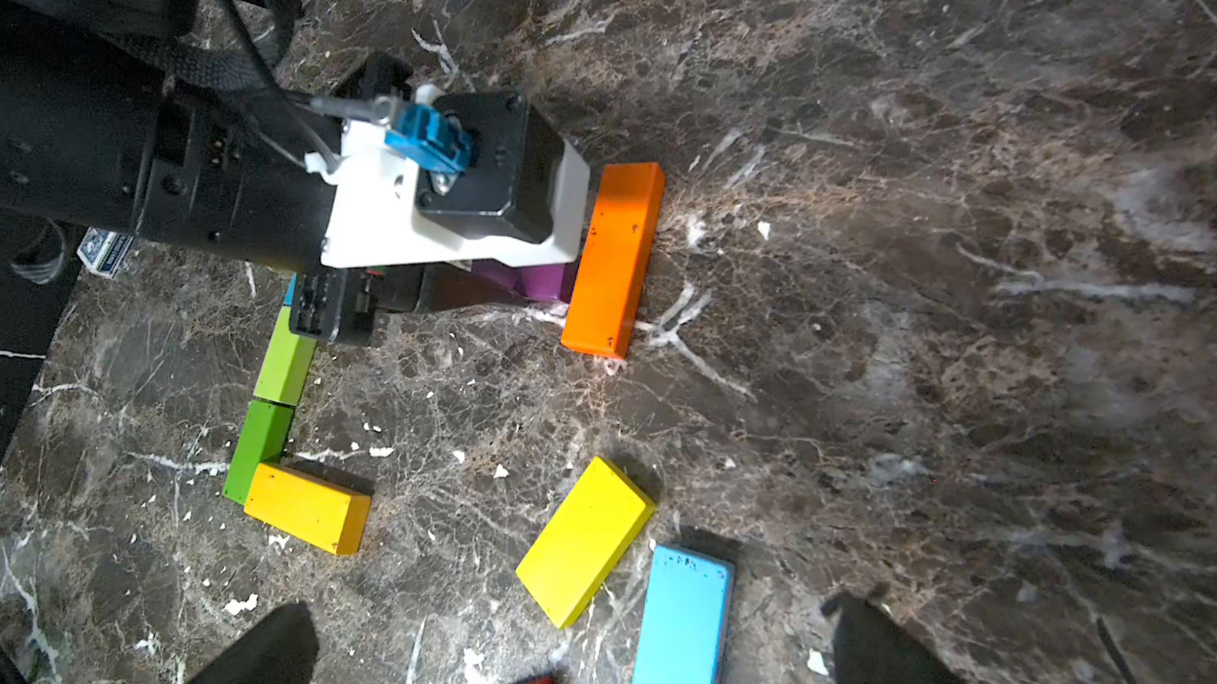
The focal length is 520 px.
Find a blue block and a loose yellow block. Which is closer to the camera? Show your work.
Blue block: pixel (679, 658), depth ≈ 18.6 cm
Loose yellow block: pixel (582, 542), depth ≈ 21.5 cm
Comparison: 18.6 < 21.5
Closer: blue block
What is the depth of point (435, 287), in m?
0.205
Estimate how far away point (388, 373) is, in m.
0.314
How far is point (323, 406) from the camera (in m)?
0.334
